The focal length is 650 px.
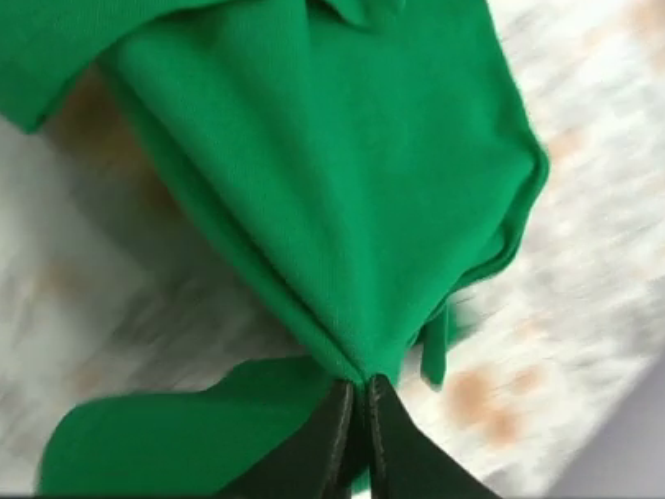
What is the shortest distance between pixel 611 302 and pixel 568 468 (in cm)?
14.0

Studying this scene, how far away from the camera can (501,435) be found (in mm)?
451

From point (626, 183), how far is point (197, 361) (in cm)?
38.9

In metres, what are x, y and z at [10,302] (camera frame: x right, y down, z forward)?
(-0.143, 0.024, 0.292)

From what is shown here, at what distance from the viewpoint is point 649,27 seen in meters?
0.551

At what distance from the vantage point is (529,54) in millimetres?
470

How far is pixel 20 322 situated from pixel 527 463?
357mm

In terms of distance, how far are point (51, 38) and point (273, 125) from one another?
2.93 inches

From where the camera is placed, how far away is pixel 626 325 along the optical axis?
0.532 meters

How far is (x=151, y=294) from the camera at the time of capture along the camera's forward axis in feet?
1.066

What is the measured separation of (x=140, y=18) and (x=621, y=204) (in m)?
0.441

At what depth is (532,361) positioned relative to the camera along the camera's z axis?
47.0 cm

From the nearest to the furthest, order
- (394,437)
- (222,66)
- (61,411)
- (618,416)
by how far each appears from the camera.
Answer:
1. (394,437)
2. (222,66)
3. (61,411)
4. (618,416)

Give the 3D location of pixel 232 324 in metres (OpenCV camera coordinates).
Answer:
(-0.053, 0.040, 0.347)

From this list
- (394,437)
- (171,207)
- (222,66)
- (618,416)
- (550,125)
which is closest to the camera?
(394,437)

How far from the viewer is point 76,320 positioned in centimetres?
30.6

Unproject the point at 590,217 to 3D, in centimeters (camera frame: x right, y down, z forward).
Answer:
(20.5, -2.5, 50.6)

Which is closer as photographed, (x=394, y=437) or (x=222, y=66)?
(x=394, y=437)

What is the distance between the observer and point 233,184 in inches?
7.62

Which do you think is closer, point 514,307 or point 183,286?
point 183,286

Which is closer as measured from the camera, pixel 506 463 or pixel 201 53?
pixel 201 53

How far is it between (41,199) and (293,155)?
15.7cm

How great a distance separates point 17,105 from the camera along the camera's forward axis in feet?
0.705
